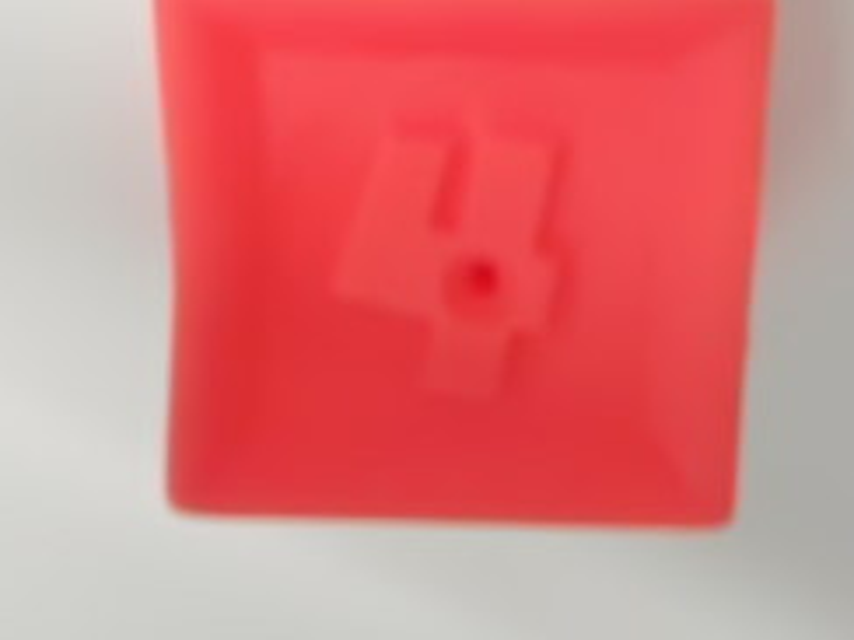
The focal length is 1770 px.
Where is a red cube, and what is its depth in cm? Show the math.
Pixel: (467, 99)
Edge pixels: (174, 188), (758, 204)
Span in pixels = √((758 - 174)² + (204 - 188)²) = 584 px
Real span ≈ 5.2 cm
Depth = focal length · real span / span in pixels = 1770 · 5.2 / 584 = 15.8 cm
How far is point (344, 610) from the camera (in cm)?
22.6
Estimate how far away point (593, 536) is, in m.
0.223
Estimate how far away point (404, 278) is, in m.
0.162
